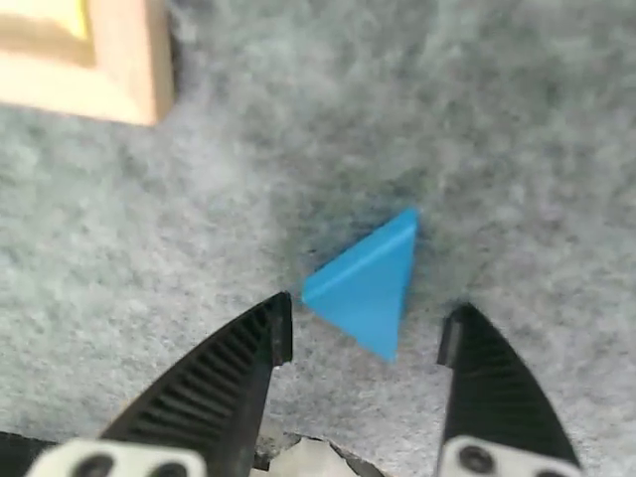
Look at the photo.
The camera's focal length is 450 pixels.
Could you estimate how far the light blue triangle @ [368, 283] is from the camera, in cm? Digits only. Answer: 10.2
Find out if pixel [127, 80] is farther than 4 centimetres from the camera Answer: yep
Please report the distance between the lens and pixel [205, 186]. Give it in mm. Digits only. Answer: 101
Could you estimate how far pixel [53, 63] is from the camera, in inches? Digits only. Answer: 3.1
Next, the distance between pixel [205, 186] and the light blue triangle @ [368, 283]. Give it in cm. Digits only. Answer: 4.3
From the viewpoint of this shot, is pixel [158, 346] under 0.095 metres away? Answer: nope
